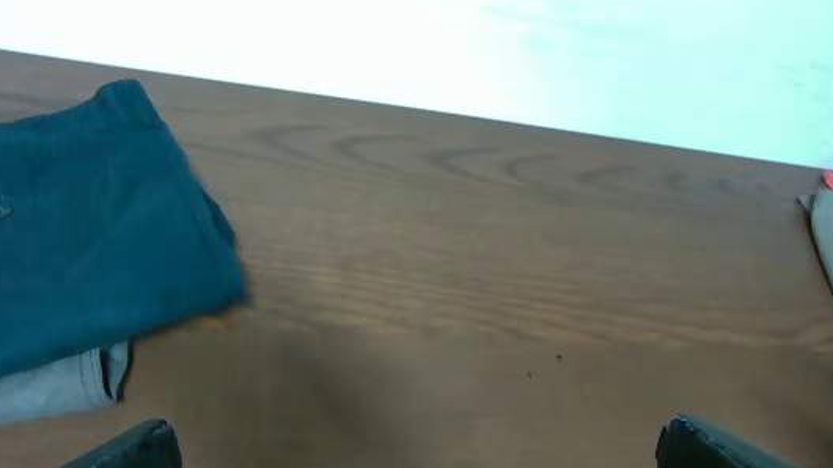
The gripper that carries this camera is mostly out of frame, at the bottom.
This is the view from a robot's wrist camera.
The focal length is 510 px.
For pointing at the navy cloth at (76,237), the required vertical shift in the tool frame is down.
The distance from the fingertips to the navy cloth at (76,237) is 14.1 inches.
